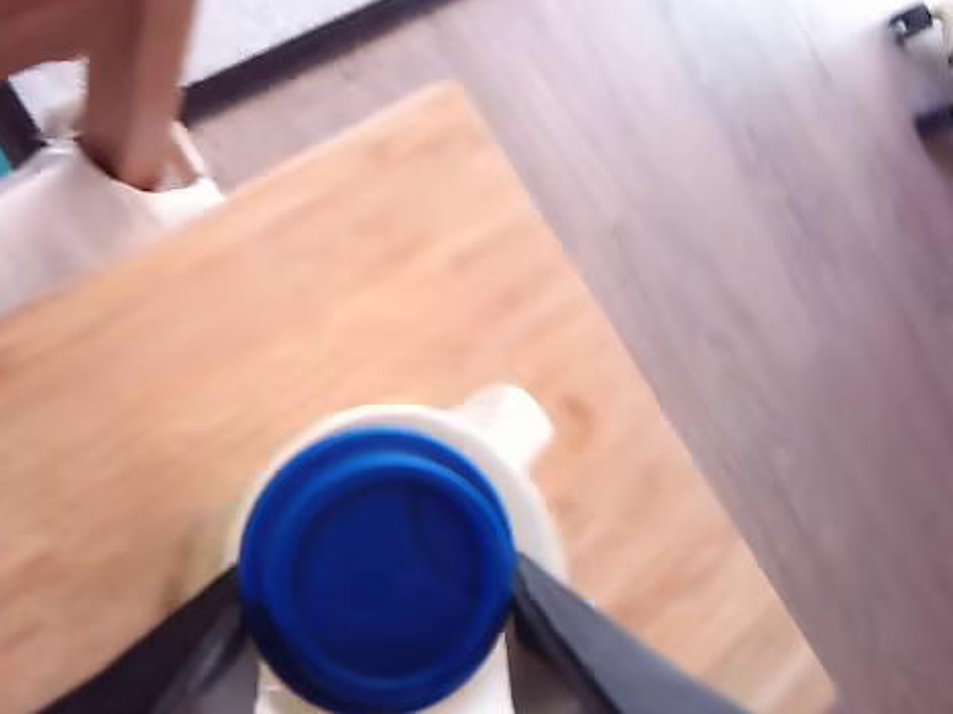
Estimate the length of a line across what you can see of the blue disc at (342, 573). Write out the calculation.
Physical size ≈ 3.5 cm
Opposite edges: (239, 573), (514, 573)
Size in the image = 514 - 239 = 275 px
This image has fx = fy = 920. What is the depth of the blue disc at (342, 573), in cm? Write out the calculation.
Depth = focal length * physical size / size in the image = 920 * 3.5 / 275 = 11.7 cm
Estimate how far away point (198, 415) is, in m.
0.28
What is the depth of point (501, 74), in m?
1.33
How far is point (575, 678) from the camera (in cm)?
9.5
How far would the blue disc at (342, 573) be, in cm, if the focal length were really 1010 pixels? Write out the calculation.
Depth = focal length * physical size / size in the image = 1010 * 3.5 / 275 = 12.9 cm
